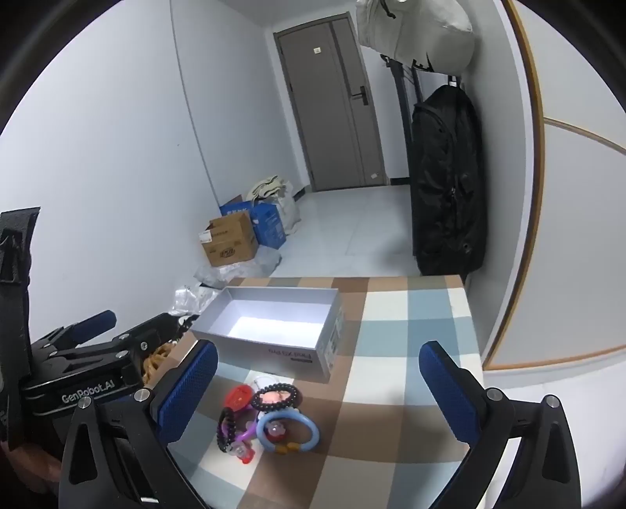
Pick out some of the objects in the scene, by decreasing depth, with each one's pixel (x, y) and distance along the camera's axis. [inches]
- gray door: [325, 76], 72.4 in
- blue box: [267, 225], 56.3 in
- clear plastic bag: [266, 259], 50.9 in
- brown cardboard box: [230, 239], 46.3 in
- clear plastic bag: [188, 300], 41.8 in
- black bag: [447, 176], 15.0 in
- white open box: [295, 333], 12.9 in
- black bead bracelet: [294, 399], 8.7 in
- blue ring toy: [290, 413], 8.3 in
- purple ring: [250, 434], 7.4 in
- black bead bracelet: [223, 443], 6.9 in

